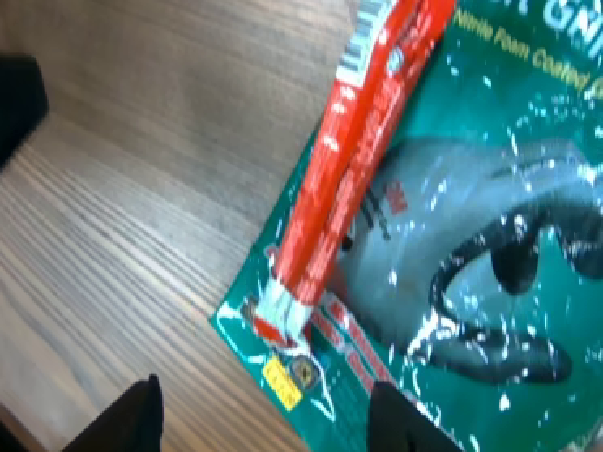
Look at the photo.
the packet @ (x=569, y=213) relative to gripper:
82 mm right; 12 mm up; 57 mm forward
